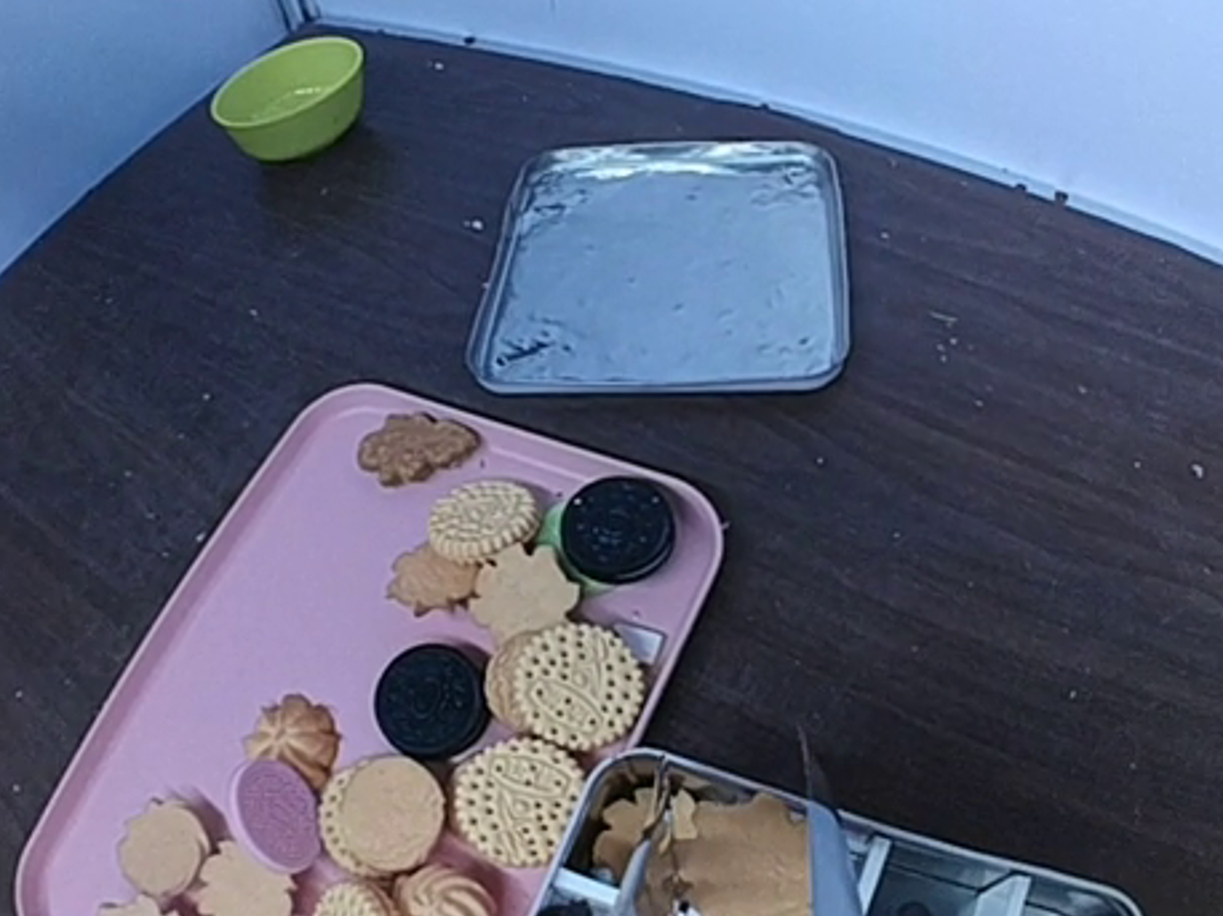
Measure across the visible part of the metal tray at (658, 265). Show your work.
Real size ≈ 18.9 cm
Edges: (493, 270), (846, 265)
Size in the image = sqrt((846 - 493)^2 + (270 - 265)^2) = 353 px
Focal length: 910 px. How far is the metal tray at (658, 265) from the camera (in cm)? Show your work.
Distance from the camera = focal length * real size / size in the image = 910 * 18.9 / 353 = 48.7 cm
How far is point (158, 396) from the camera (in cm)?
44.0
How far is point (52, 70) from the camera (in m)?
0.536
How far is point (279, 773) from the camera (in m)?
0.303
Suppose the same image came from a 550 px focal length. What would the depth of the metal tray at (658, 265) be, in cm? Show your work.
Distance from the camera = focal length * real size / size in the image = 550 * 18.9 / 353 = 29.4 cm
